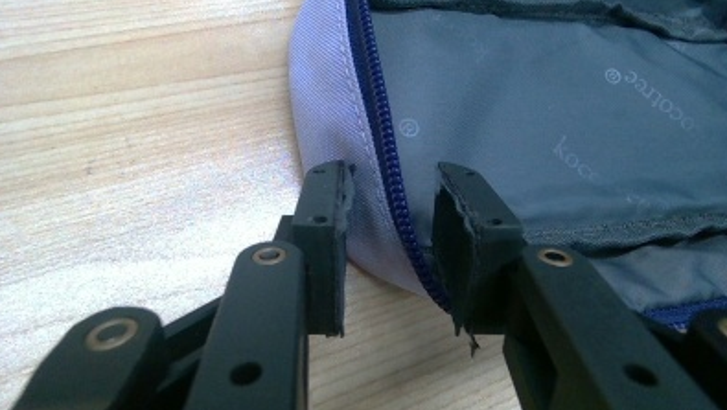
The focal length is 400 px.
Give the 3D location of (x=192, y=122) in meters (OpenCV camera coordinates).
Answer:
(-0.051, -0.025, 0.118)

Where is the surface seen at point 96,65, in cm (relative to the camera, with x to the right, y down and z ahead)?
(-7.9, -4.2, 11.8)

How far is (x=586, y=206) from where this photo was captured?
0.122 meters

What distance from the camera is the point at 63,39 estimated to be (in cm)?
11.8

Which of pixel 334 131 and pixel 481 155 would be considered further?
pixel 481 155

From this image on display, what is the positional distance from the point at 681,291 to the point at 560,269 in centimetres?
8.2

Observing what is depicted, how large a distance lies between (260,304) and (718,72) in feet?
0.694

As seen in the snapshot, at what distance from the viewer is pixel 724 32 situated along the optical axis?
0.175 metres

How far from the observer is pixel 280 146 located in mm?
122

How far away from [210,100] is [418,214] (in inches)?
2.85

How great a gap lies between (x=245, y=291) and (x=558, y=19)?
0.162 m

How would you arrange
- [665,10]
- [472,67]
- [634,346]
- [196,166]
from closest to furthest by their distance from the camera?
[634,346], [196,166], [472,67], [665,10]

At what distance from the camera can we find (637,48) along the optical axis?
0.534 ft

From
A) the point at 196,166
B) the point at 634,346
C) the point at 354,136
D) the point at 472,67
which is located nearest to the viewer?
the point at 634,346

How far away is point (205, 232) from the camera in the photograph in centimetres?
10.9

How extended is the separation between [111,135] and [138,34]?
0.036 meters

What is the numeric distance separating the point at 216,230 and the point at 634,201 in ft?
0.427

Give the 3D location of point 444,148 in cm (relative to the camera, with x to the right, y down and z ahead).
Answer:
(2.4, -1.7, 11.8)

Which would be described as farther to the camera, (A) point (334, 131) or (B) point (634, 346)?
(A) point (334, 131)

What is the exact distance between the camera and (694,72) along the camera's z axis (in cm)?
16.5

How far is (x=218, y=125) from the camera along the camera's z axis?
12.0 cm

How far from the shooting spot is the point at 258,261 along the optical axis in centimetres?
7.0

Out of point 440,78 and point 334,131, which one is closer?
point 334,131
